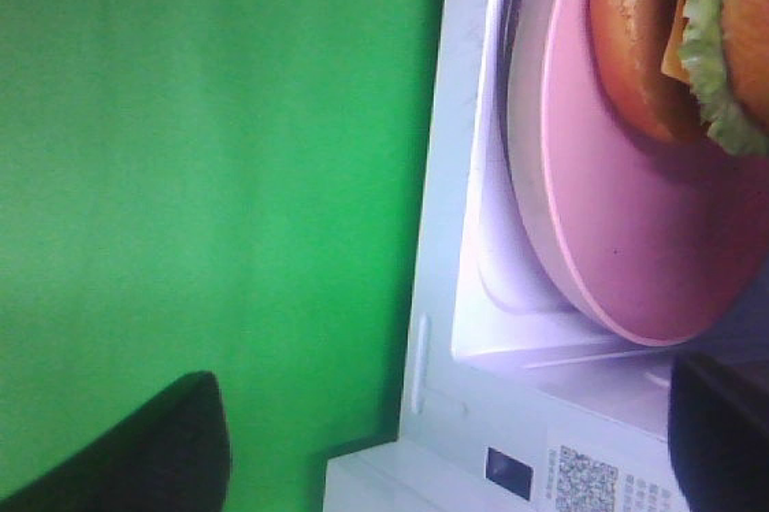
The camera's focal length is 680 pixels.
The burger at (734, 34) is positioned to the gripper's right.
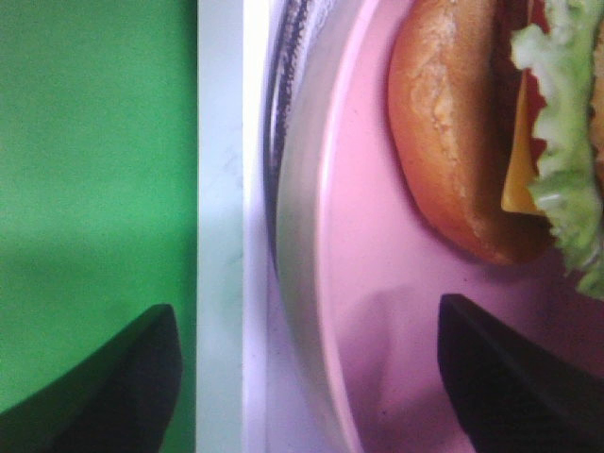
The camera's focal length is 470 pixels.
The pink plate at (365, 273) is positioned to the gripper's right.
